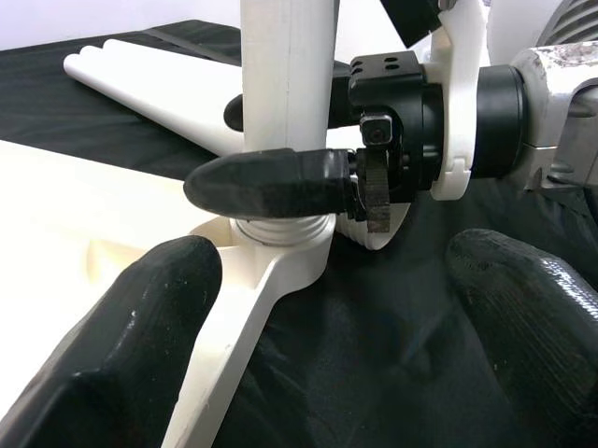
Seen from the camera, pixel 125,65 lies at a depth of 14 in.
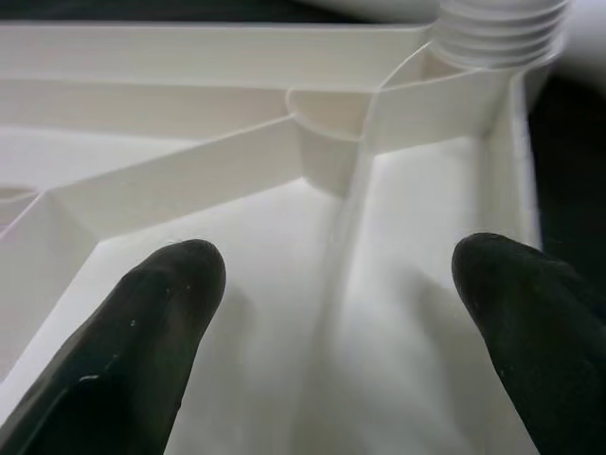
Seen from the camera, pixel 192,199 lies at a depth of 7 in.
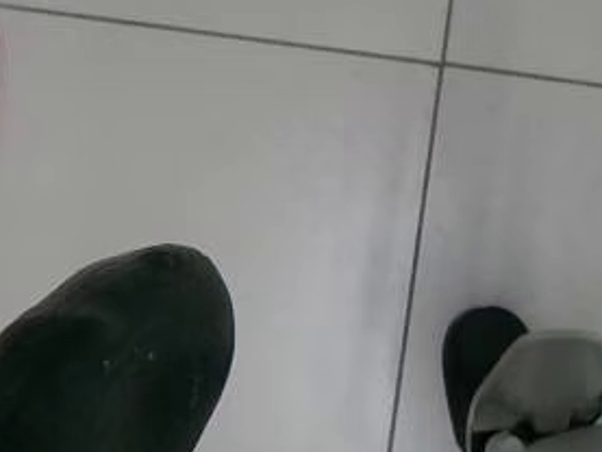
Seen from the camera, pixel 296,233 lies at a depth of 25 in.
